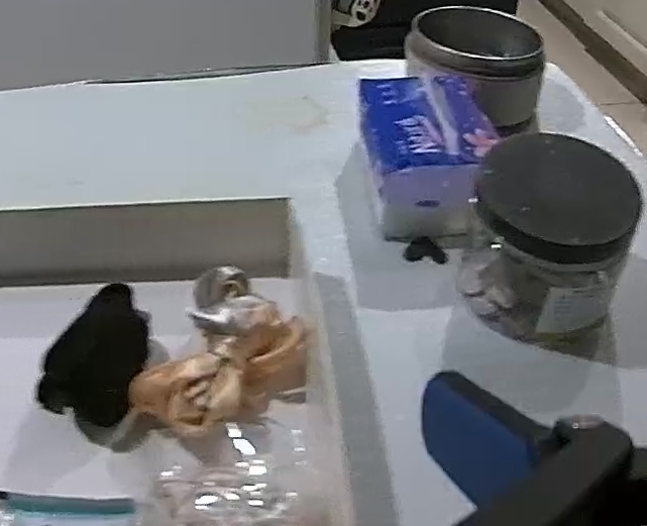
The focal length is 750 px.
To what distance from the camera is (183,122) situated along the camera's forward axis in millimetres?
576

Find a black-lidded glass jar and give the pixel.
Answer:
(553, 249)

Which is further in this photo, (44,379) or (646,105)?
(646,105)

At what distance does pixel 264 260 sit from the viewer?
0.446m

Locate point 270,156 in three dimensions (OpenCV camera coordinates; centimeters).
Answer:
(-3.9, -7.7, 54.4)

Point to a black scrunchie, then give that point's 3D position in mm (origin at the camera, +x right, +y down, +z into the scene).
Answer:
(99, 361), at (-110, 51, 361)

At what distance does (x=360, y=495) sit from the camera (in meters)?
0.343

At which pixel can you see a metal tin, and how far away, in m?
(475, 56), 0.585 m

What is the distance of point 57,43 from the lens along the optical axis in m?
1.193

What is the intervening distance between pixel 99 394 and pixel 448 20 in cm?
41.8

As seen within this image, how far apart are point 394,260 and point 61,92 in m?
0.338

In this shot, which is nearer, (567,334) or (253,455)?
(253,455)

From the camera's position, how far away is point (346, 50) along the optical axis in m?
1.371

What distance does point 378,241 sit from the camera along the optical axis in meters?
0.478

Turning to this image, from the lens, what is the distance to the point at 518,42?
0.582 meters

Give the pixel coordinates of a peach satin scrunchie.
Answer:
(221, 382)

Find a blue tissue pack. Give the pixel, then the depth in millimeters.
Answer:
[421, 137], 462 millimeters

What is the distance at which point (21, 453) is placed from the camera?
0.342 m

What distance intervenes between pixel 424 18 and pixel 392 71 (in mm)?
60

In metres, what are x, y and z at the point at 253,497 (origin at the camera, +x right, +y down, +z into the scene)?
(-0.027, 0.099, 0.305)

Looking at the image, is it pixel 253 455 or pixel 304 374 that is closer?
pixel 253 455

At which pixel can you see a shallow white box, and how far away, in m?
[47,235], 0.421 m

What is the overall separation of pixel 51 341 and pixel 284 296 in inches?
5.32
